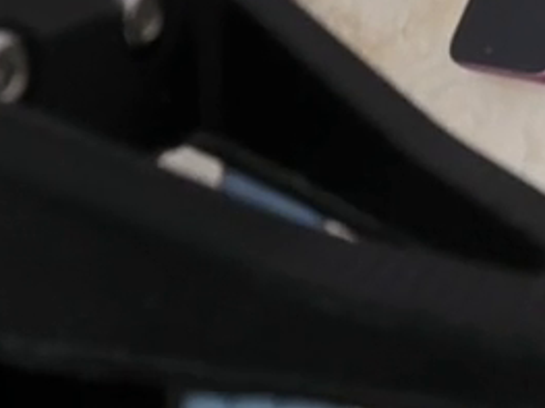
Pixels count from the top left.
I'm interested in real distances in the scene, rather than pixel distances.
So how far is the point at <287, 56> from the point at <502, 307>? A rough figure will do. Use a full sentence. The distance of the point at <287, 56> from the point at <502, 307> is about 39 mm.
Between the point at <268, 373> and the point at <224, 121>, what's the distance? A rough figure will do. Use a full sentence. The distance from the point at <268, 373> to the point at <224, 121> is 42 mm.
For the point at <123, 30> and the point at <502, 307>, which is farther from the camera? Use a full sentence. Of the two, the point at <123, 30> and the point at <502, 307>, the farther is the point at <123, 30>.
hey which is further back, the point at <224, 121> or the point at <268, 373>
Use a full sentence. Between the point at <268, 373> and the point at <224, 121>, the one that lies farther from the camera is the point at <224, 121>.
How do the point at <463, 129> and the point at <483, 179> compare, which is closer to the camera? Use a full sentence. Between the point at <463, 129> and the point at <483, 179>, the one closer to the camera is the point at <483, 179>.
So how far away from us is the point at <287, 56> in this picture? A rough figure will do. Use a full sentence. The depth at the point at <287, 56> is 109 mm.
